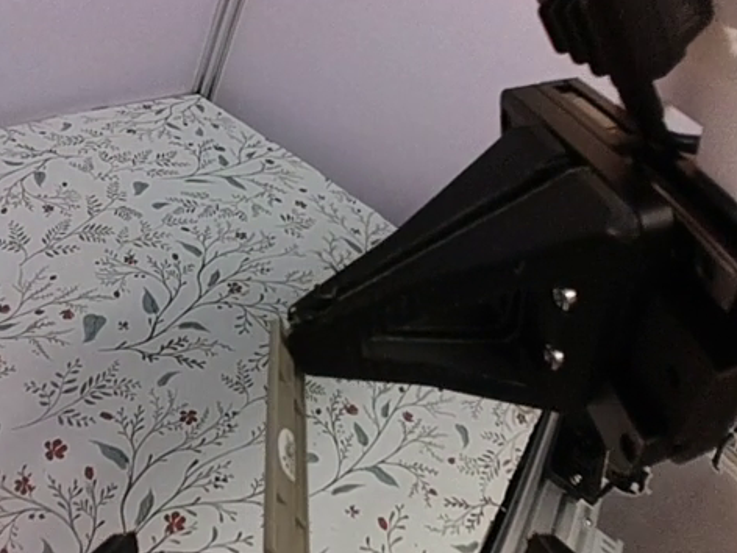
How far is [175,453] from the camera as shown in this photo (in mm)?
346

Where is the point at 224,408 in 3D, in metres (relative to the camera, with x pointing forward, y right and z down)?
(0.396, -0.112, 0.103)

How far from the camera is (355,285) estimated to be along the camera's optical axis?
4.87 inches

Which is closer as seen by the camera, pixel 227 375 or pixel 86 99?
pixel 227 375

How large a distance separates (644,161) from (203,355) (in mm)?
387

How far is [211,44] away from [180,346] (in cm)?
61.7

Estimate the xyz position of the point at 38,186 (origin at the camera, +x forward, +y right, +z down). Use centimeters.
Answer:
(49.3, -35.4, -10.0)

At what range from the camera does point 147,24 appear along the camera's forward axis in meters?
0.68

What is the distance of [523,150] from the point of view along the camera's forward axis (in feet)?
0.41

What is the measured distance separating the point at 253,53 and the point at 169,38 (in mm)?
147

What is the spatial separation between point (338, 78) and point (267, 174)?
19.4 centimetres

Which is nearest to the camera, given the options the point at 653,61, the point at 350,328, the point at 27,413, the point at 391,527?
the point at 653,61

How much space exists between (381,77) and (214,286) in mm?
420

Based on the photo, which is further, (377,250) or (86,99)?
(86,99)

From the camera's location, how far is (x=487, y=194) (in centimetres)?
11.9

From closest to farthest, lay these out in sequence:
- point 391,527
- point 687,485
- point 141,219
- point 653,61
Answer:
1. point 653,61
2. point 391,527
3. point 141,219
4. point 687,485

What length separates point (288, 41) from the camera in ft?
2.59

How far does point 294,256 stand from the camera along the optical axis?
1.937ft

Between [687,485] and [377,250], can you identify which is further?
[687,485]

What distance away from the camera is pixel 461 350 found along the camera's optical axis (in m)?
0.13

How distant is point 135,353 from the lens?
0.40m

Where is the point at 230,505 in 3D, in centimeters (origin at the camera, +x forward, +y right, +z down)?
(33.5, -9.4, 15.7)

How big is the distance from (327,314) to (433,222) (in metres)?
0.03
